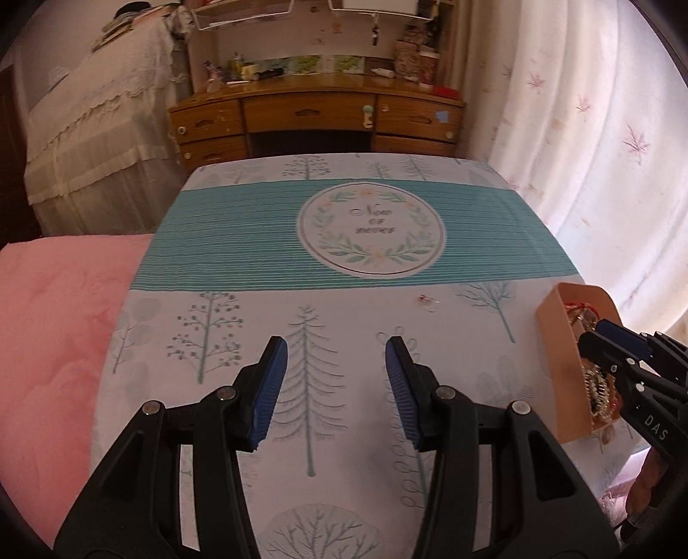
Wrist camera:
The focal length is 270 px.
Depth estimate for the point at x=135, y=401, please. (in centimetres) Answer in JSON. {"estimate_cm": 18.3}
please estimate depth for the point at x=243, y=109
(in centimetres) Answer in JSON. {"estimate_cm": 84.1}
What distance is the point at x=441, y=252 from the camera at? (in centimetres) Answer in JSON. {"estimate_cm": 32.3}
